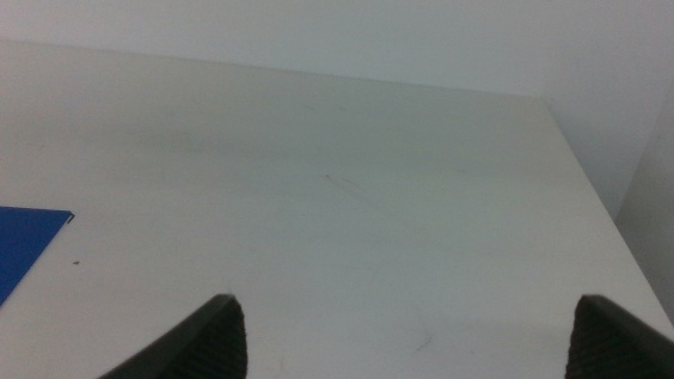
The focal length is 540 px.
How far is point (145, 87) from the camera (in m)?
0.552
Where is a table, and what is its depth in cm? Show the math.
Position in the image: (360, 212)
Opposite edges: (71, 221), (612, 221)
Span in the image = 612 - 71 = 541 px
Real span ≈ 39.7 cm
Distance = focal length · real span / span in the image = 540 · 39.7 / 541 = 39.6 cm
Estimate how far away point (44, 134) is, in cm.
45.3
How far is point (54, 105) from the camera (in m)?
0.497
